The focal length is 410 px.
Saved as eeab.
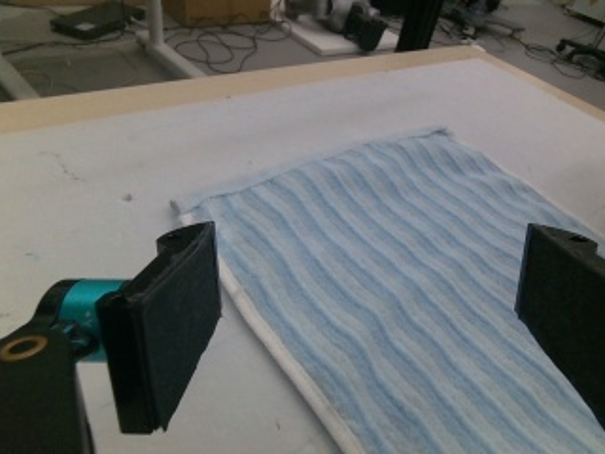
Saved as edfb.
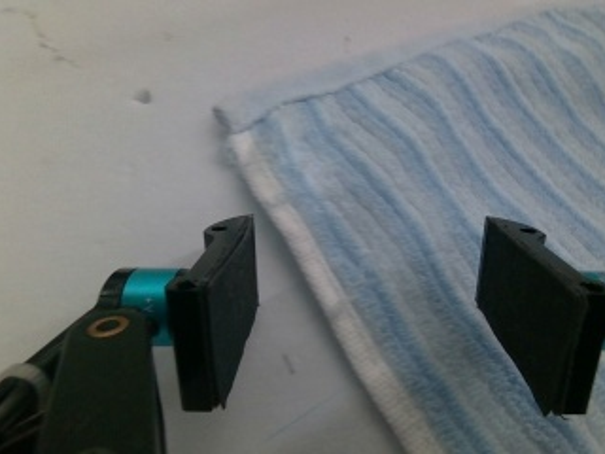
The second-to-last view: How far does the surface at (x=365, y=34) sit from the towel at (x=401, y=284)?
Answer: About 229.7 cm
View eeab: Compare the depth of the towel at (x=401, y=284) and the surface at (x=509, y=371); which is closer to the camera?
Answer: The surface at (x=509, y=371)
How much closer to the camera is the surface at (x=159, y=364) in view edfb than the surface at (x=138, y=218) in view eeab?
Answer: 15.5 cm
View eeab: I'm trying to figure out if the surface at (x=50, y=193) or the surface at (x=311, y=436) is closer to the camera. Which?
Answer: The surface at (x=311, y=436)
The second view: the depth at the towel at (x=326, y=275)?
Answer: About 11.5 cm
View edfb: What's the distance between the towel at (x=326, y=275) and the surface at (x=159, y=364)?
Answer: About 4.9 cm
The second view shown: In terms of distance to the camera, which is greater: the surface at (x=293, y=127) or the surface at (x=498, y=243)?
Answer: The surface at (x=293, y=127)
